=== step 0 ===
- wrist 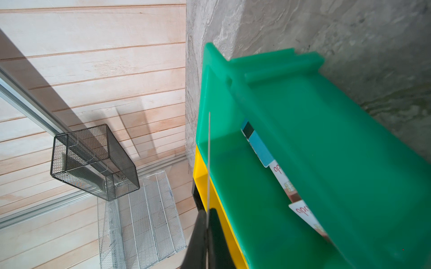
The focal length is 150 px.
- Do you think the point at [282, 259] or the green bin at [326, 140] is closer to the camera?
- The green bin at [326, 140] sits closer.
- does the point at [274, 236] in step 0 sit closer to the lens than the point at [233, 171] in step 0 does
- yes
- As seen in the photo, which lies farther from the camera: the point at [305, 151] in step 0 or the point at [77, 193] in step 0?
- The more distant is the point at [77, 193] in step 0.
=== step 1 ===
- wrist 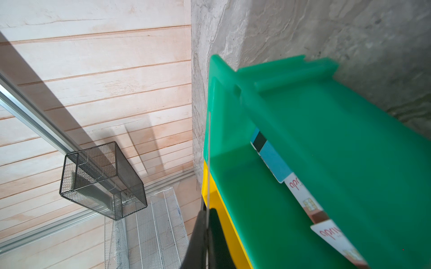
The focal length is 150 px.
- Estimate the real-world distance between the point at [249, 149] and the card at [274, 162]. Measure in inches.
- Around 1.5 inches, point to point.
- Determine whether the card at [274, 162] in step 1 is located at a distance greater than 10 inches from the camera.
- no
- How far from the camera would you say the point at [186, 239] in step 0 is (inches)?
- Around 27.0 inches.
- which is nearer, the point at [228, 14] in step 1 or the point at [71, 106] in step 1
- The point at [228, 14] in step 1 is closer to the camera.
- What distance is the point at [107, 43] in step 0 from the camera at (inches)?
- Depth: 13.0 inches.
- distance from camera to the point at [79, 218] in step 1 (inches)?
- Maybe 27.7 inches.
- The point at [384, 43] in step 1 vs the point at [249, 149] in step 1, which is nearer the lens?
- the point at [384, 43] in step 1
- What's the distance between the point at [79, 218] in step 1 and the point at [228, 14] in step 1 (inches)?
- I'd say 37.7 inches.
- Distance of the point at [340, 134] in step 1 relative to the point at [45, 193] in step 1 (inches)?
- I get 32.7 inches.
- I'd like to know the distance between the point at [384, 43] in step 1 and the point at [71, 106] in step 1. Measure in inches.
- 20.9 inches
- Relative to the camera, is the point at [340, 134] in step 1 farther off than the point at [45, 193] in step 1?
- no
